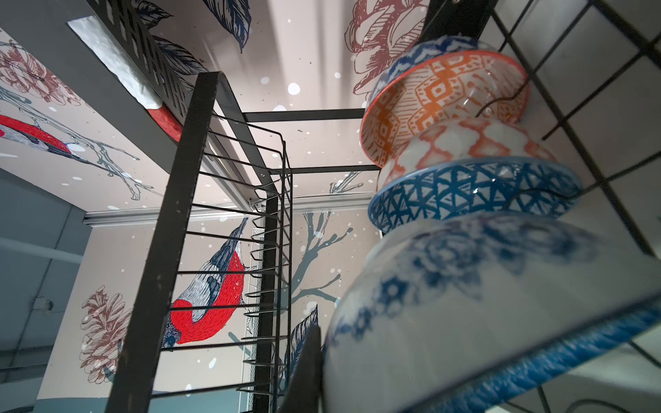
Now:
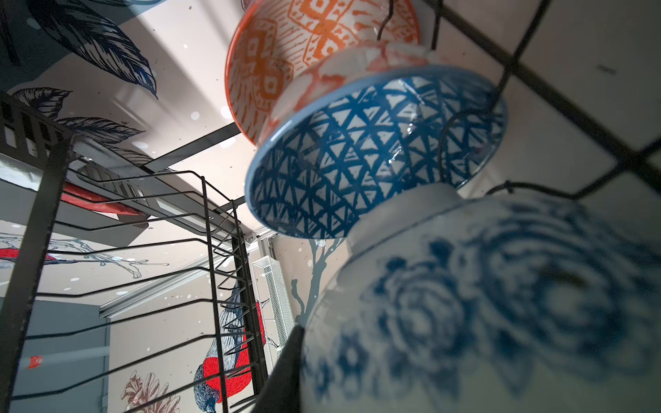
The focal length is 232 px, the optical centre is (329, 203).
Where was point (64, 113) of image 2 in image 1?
[155, 31]
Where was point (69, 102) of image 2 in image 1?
[164, 24]
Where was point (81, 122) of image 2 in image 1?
[165, 44]
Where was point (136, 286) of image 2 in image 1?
[130, 207]
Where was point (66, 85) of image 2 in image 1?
[171, 8]
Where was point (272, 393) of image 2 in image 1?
on the gripper
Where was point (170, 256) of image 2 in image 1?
hidden
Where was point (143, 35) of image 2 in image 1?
out of view
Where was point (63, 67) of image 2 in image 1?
out of view
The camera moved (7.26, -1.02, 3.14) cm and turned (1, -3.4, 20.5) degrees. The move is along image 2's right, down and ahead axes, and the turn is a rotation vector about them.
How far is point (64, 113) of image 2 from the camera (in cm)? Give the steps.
Same point in image 1: (155, 31)
Lens distortion: small, but non-square pixels can throw off triangulation
Depth ≈ 32.0 cm
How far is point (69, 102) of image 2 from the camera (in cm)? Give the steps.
Same point in image 1: (164, 24)
Lens distortion: small, but non-square pixels can throw off triangulation
Depth ≈ 31.2 cm
